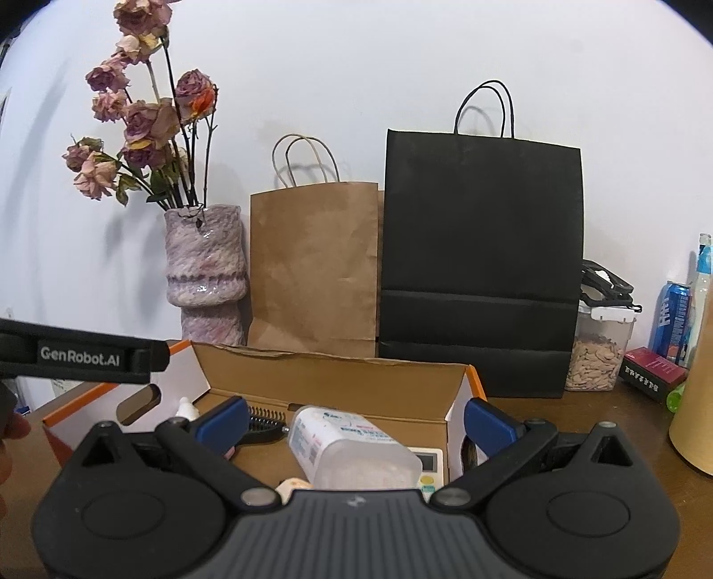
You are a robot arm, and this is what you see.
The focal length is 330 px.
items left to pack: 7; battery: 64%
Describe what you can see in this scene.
A black two-fingered gripper with blue pads is in front of an open cardboard box holding a clear plastic container and a few other items, on a brown tabletop. Behind the box are a vase of dried-looking flowers, a brown paper bag and a black paper bag against a pale wall. To the right are a tub of pale pieces, a blue can and a small dark red and black box.
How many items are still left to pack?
7 items
I'd like to know the distance between the printed label located at [349, 427] and pixel [326, 104]. A rough figure will do. Reply in plain English.
My estimate is 48 cm.
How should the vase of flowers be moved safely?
Grip the vase, keep it upright, avoid the blooms.
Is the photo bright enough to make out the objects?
Yes, it is well lit.
